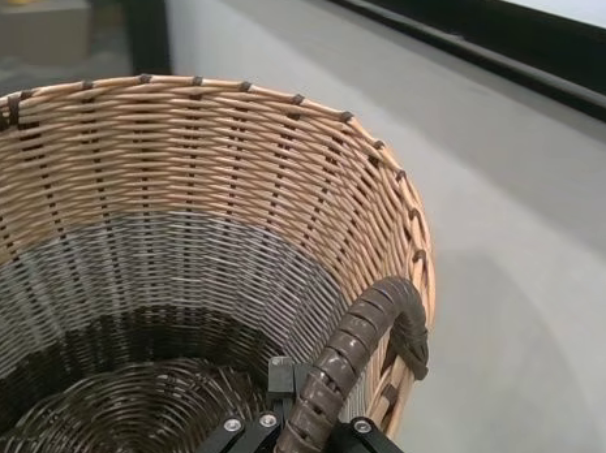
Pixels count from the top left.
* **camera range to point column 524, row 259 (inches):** 18
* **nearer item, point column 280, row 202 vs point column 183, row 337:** point column 280, row 202
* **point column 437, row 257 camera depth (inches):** 20
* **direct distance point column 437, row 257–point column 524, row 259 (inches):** 3
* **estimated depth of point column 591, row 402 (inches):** 19
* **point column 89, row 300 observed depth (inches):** 17
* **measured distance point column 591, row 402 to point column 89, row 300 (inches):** 18
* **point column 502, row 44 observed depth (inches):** 15
